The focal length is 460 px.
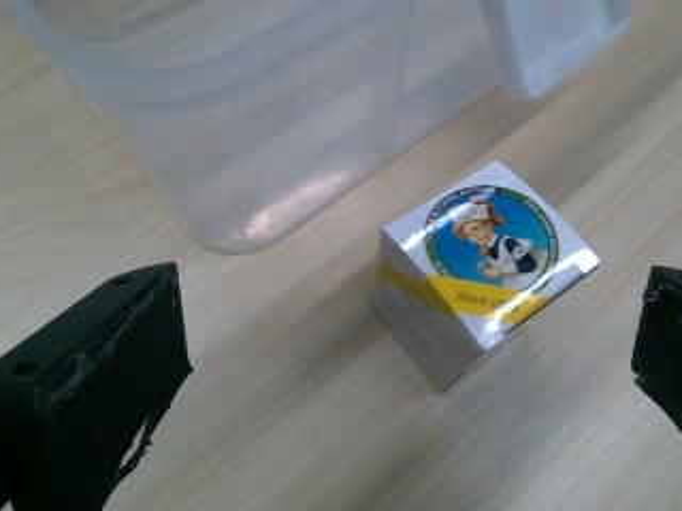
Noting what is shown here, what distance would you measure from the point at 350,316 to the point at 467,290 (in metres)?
0.07

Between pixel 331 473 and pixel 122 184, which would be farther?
pixel 122 184

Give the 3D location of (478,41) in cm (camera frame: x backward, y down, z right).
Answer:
(-20.1, -9.5, 6.1)

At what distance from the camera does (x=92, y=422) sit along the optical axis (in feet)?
0.22

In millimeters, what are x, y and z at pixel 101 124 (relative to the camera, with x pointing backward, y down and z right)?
(-232, -64, -117)

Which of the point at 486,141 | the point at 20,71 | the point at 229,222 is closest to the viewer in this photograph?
the point at 229,222

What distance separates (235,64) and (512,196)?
0.285 ft

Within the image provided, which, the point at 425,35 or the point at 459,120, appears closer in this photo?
the point at 425,35

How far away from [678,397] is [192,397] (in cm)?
15.2

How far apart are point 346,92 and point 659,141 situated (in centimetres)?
17.1

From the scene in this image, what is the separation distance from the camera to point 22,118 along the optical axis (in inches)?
9.29

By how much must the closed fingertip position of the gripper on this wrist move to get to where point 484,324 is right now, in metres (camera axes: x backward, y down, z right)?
(-0.004, 0.010, 0.021)

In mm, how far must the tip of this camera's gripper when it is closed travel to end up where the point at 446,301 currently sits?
15

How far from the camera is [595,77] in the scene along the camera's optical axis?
24.5 cm

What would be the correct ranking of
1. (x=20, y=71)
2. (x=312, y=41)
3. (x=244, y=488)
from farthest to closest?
(x=20, y=71) → (x=244, y=488) → (x=312, y=41)

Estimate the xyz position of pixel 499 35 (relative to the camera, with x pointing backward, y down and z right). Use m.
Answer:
(-0.161, -0.079, 0.057)

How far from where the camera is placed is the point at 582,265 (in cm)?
12.3

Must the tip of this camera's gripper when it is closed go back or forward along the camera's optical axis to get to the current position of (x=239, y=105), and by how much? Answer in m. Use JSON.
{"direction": "forward", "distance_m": 0.029}

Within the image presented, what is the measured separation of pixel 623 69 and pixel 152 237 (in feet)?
0.86

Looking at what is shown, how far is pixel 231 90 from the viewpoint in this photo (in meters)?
0.13

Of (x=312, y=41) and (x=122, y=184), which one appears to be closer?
(x=312, y=41)

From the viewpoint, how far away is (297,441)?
16.6cm

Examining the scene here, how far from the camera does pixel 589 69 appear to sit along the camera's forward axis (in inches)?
9.79

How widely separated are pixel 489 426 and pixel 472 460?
14 millimetres

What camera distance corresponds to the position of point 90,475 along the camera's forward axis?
6.7 centimetres

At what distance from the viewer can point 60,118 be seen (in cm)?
23.6

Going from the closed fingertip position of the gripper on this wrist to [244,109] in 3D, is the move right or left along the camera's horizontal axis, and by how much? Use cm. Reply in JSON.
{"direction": "left", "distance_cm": 4.6}
